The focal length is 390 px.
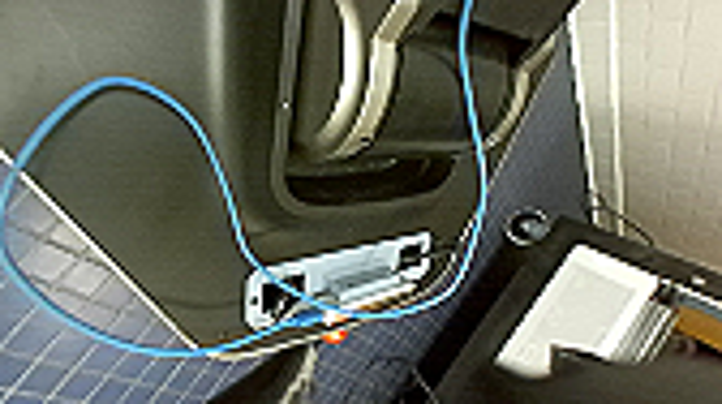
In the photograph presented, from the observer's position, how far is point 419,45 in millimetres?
226

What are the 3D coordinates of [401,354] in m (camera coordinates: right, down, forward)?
(0.140, 0.432, 1.174)

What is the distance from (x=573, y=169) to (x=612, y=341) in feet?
2.488

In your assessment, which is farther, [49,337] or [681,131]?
[681,131]

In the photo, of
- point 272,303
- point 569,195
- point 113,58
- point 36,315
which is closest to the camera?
point 113,58

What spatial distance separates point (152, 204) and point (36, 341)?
17.69 inches

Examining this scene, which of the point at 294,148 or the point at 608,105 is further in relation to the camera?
the point at 608,105

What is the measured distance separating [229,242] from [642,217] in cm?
188.2

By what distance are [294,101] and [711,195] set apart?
64.30 inches

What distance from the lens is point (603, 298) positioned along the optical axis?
101.1 cm

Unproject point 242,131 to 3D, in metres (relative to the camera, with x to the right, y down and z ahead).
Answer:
(-0.076, -0.055, 0.260)

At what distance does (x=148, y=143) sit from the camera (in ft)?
0.759

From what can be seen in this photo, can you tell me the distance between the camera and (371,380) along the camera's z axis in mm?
1116

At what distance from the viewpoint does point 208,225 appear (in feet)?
0.883

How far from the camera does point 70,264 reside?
0.514 meters

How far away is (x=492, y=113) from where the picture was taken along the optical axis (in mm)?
294

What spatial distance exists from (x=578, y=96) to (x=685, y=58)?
32.8 cm

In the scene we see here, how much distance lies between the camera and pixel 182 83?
236mm

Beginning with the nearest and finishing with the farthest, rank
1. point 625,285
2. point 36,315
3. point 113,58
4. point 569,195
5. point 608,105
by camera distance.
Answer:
point 113,58
point 36,315
point 625,285
point 608,105
point 569,195

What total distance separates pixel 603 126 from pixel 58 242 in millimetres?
1555

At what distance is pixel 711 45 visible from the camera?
3.033 ft

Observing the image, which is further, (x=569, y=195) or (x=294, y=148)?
(x=569, y=195)

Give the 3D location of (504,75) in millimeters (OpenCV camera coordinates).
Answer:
(110, -102, 283)
